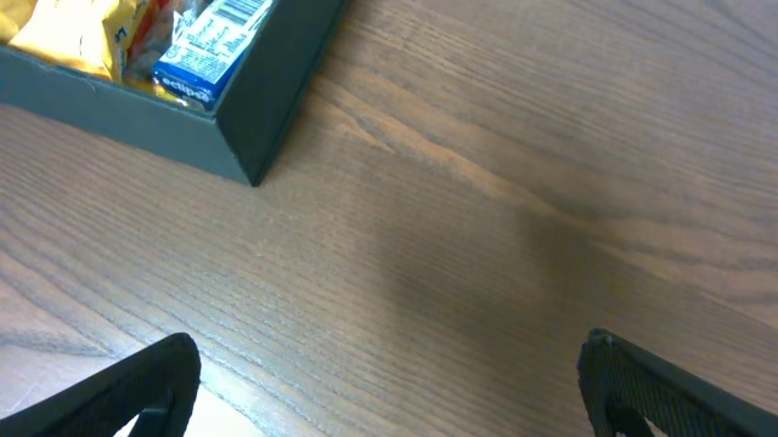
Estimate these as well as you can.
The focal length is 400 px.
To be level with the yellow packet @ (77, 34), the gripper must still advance 0.134 metres.
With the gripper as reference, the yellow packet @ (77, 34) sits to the left.
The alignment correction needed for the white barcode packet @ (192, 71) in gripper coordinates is 0.096 metres to the left and 0.056 metres up.
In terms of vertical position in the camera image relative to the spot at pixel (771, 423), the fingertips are further up.
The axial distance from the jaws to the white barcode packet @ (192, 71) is 0.134 metres.
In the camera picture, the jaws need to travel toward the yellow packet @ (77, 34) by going up.
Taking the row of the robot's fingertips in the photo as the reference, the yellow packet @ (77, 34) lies above it.
